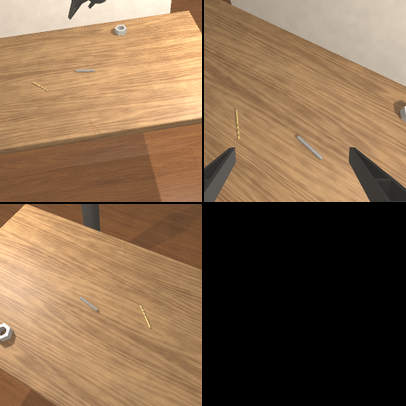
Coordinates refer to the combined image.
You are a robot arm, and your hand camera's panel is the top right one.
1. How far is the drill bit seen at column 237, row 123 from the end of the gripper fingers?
32.4 cm
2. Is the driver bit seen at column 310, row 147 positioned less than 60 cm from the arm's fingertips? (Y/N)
Y
